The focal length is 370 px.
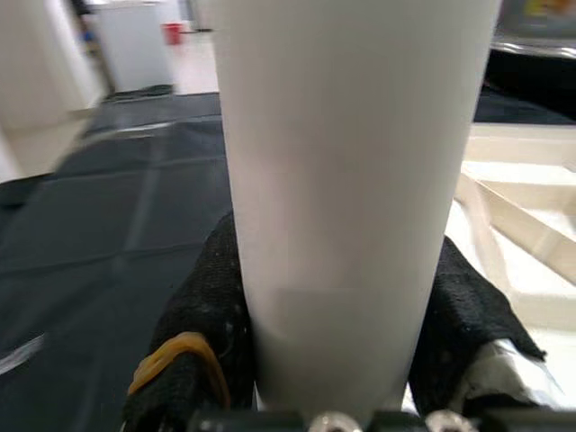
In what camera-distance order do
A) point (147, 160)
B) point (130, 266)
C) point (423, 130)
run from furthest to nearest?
point (147, 160) > point (130, 266) > point (423, 130)

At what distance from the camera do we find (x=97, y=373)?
283 mm

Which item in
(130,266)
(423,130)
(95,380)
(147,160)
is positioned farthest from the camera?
(147,160)

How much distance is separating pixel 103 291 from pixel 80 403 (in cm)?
12.0

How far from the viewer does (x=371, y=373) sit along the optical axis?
0.06m

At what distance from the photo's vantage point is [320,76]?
50 mm

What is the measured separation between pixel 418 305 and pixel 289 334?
0.069 feet

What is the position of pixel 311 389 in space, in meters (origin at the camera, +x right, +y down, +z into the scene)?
(0.004, 0.031, 0.063)

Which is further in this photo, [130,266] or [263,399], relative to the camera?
[130,266]

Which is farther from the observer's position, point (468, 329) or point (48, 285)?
point (48, 285)

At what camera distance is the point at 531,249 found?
0.35 metres

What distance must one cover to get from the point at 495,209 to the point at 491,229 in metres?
0.04

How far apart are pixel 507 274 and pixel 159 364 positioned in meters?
0.34

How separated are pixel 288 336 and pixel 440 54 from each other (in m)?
0.05

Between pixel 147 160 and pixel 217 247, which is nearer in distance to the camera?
pixel 217 247

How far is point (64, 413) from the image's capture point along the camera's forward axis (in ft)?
0.85

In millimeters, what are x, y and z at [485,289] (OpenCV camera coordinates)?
(33, 13, 61)

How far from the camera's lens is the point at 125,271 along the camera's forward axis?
15.28 inches

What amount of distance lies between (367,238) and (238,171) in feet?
0.07

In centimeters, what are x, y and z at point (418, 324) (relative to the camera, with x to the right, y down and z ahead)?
(2.2, 1.9, 6.1)

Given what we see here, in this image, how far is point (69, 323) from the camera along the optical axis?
12.94 inches

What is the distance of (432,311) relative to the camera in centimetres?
6.2

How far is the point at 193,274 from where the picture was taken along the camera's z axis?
6.6 cm
